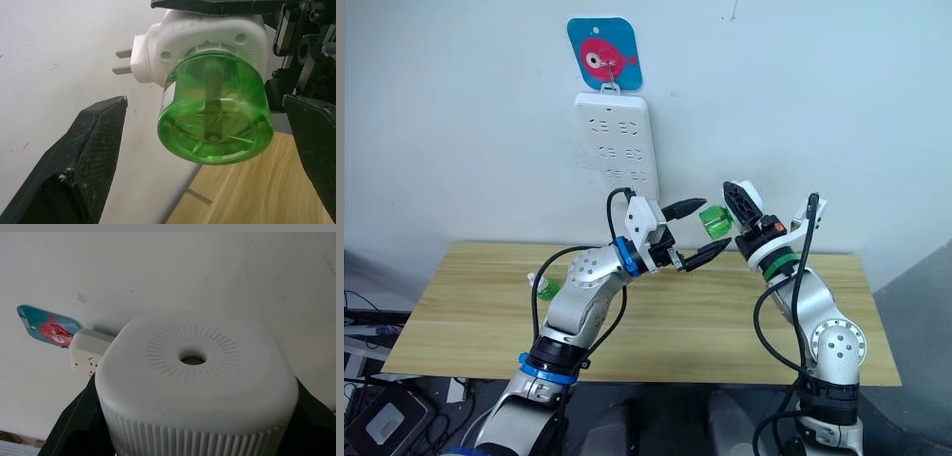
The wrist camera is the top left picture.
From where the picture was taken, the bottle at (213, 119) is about 3.5 in away.
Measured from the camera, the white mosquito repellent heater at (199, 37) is 3.9 in away.
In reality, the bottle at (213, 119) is 1.7 in wide.
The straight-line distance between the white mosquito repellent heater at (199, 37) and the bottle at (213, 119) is 1.4 in.
